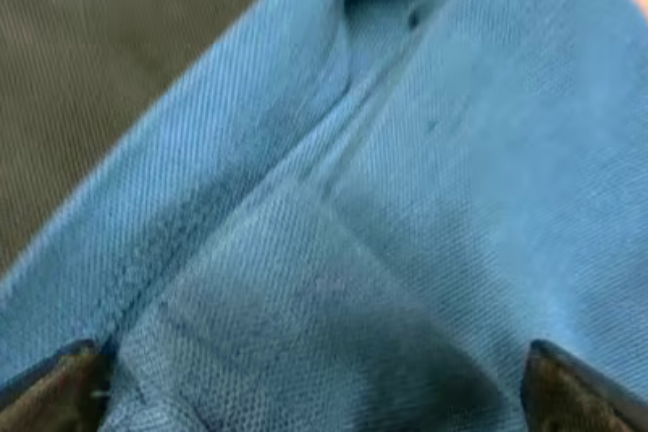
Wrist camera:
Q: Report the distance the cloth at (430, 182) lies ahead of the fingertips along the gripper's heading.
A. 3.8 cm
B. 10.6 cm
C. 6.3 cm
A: A
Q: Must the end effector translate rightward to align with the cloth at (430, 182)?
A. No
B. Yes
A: B
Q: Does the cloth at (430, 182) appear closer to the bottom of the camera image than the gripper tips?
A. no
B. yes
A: A
